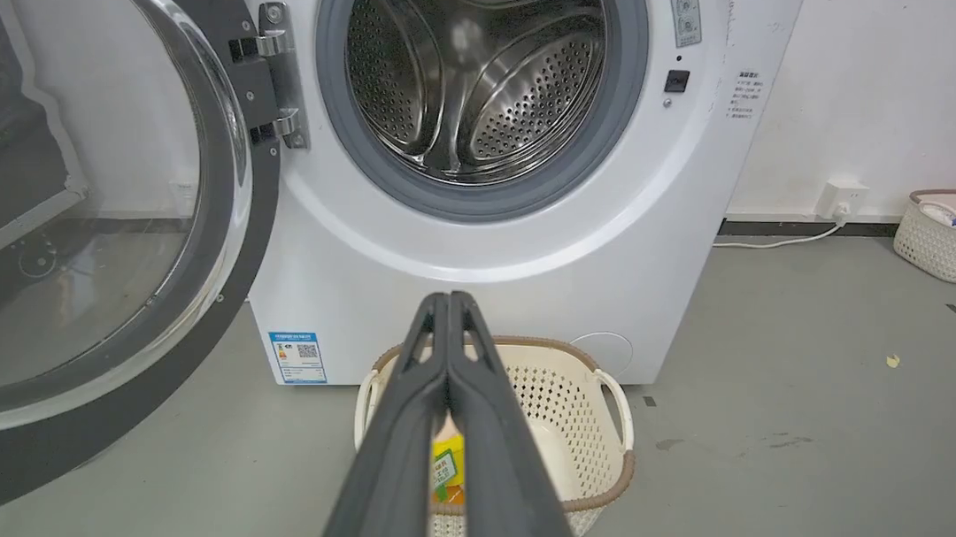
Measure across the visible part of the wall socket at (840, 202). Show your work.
Physical span: about 11.0 cm
Edge pixels: (832, 221), (851, 178)
Span in pixels = sqrt((851 - 832)^2 + (221 - 178)^2) = 47 px
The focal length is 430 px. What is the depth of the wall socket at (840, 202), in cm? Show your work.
Distance = focal length * physical span / span in pixels = 430 * 11.0 / 47 = 100.6 cm
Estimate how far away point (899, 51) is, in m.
0.90
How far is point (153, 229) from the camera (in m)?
0.35
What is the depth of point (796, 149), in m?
1.02
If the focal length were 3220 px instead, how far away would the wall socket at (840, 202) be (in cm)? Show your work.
Distance = focal length * physical span / span in pixels = 3220 * 11.0 / 47 = 753.6 cm
